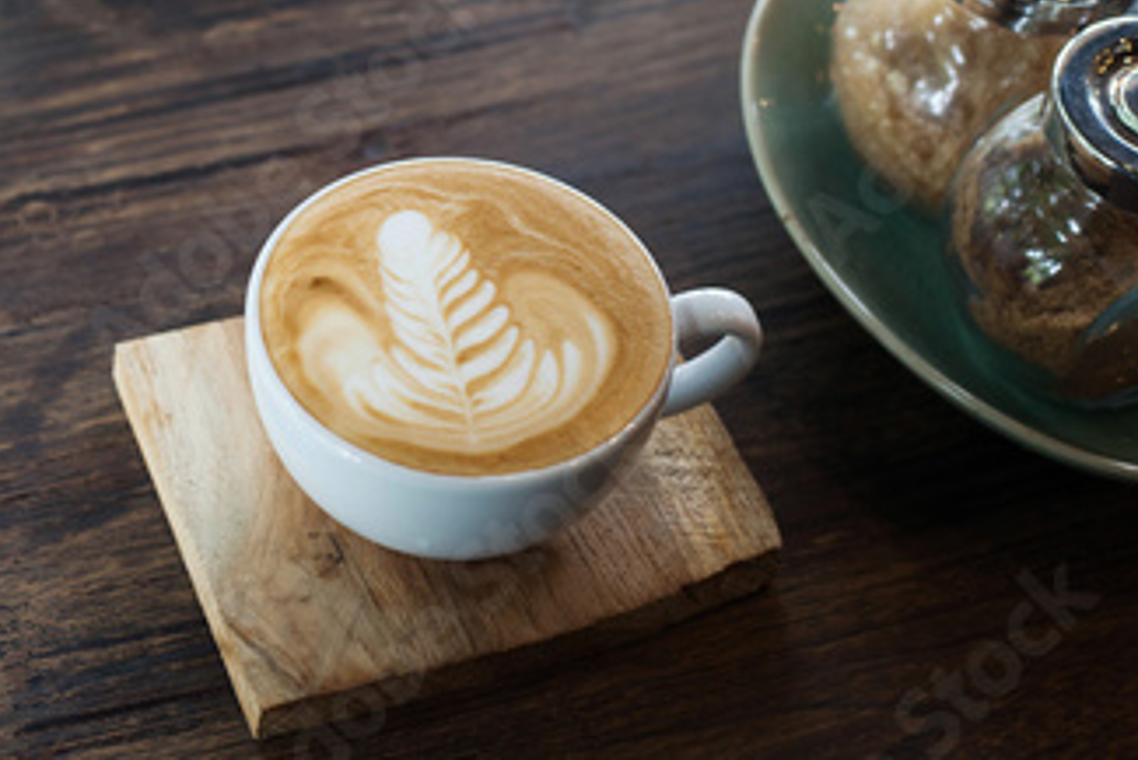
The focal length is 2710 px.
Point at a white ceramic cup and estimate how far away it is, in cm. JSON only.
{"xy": [498, 495], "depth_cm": 58.3}
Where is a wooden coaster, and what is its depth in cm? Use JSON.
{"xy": [411, 607], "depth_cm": 62.1}
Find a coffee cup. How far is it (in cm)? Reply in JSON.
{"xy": [470, 351], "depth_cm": 60.5}
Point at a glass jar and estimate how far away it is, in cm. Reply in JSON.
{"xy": [978, 8], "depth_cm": 66.7}
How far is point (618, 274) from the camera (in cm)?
62.3
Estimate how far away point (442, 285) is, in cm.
61.7
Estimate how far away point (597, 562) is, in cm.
63.2
